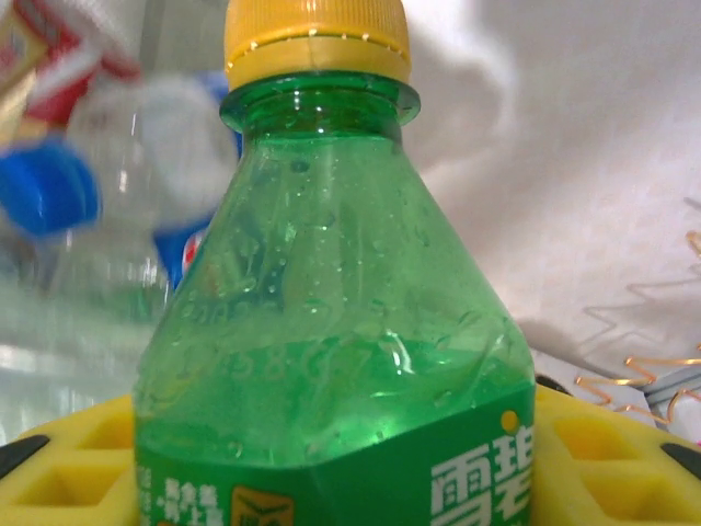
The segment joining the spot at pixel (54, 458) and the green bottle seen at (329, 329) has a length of 4.4 cm.
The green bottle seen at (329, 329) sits 5.9 cm from the camera.
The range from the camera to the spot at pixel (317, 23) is 7.9 cm.
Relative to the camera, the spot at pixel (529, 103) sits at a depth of 39.0 cm.
